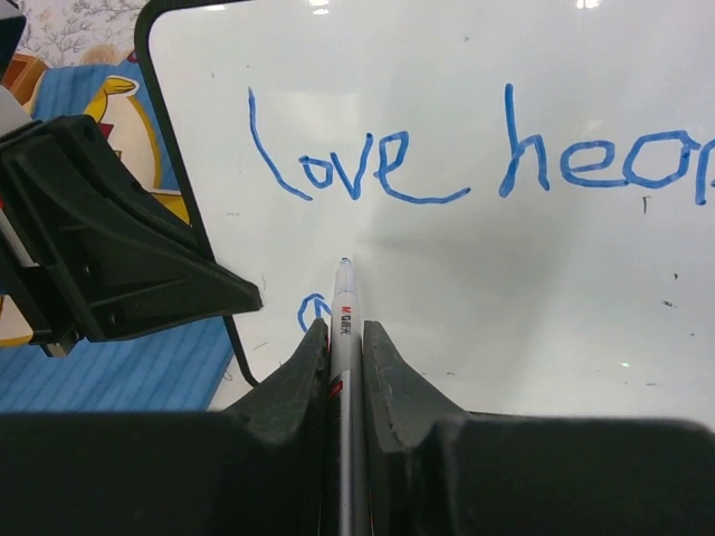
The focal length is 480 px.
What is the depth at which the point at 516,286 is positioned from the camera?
0.680ft

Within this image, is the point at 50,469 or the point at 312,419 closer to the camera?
the point at 50,469

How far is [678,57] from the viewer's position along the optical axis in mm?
150

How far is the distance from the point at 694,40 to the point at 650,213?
0.058 meters

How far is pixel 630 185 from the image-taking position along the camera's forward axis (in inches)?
6.85

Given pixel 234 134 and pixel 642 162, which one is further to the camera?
pixel 234 134

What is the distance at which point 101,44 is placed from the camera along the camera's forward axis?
18.20 inches

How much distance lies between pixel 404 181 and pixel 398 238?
2.6cm

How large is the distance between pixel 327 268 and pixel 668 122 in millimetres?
142

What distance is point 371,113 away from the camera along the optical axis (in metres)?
0.180

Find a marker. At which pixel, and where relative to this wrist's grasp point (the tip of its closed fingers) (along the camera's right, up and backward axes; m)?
(343, 294), offset (-0.003, 0.011, -0.023)

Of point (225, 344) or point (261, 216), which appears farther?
point (225, 344)

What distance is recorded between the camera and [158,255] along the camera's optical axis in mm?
223

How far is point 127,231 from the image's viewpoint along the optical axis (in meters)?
0.218

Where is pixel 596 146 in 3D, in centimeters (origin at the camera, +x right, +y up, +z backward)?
(8.3, 4.2, -16.9)

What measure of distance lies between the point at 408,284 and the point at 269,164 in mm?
80

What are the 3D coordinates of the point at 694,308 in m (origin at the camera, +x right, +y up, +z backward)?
(0.136, -0.017, -0.195)

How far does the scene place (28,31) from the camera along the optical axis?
0.491 meters
